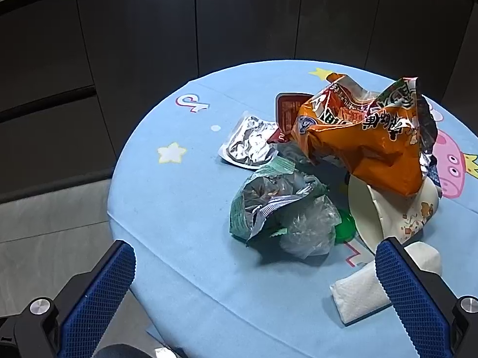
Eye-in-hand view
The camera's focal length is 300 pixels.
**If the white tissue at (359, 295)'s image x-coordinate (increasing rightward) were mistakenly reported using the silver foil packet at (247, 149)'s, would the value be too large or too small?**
too small

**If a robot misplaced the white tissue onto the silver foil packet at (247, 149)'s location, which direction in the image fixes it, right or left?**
right

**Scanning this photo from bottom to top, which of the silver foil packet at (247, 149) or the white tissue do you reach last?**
the silver foil packet

